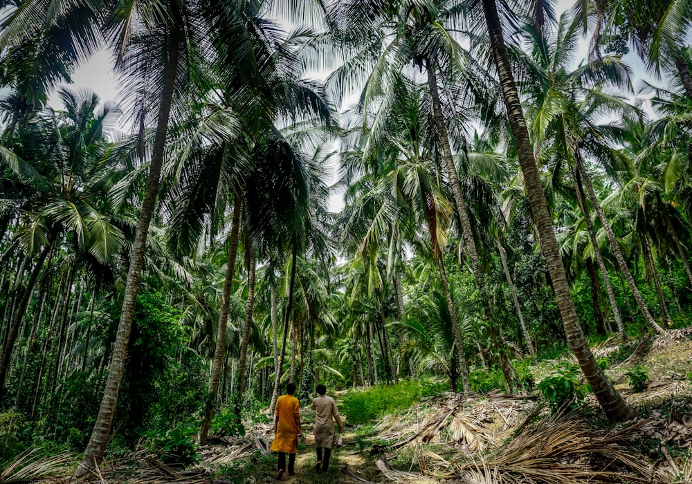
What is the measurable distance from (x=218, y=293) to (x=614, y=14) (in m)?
21.9

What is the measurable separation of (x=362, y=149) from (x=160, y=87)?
7958mm

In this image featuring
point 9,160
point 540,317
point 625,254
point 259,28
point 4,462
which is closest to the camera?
point 4,462

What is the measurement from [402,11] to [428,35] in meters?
1.73

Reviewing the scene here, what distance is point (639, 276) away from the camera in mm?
26312

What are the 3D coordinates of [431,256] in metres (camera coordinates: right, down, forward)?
(4.00, 0.70, 17.31)

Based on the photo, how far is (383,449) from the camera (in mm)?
7219

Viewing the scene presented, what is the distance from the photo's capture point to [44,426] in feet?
31.9

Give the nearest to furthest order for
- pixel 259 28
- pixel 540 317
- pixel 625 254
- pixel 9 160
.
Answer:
pixel 259 28 → pixel 9 160 → pixel 540 317 → pixel 625 254

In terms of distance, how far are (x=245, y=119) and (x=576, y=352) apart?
737 cm

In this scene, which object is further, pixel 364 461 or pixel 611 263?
pixel 611 263

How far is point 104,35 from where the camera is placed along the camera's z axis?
679 centimetres

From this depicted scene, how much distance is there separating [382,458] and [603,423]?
355cm

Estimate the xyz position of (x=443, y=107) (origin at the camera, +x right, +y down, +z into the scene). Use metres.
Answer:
(3.11, -4.30, 11.82)

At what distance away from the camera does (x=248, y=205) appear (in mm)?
11016

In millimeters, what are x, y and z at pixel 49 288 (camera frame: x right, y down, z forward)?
(-11219, 1767, 14000)

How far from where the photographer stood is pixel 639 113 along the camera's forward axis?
40.7 ft

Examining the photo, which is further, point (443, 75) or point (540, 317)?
point (540, 317)

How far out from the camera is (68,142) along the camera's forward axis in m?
11.0

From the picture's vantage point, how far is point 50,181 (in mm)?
11227

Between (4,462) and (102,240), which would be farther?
(102,240)

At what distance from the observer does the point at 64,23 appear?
251 inches

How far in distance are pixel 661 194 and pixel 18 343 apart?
31.2 meters
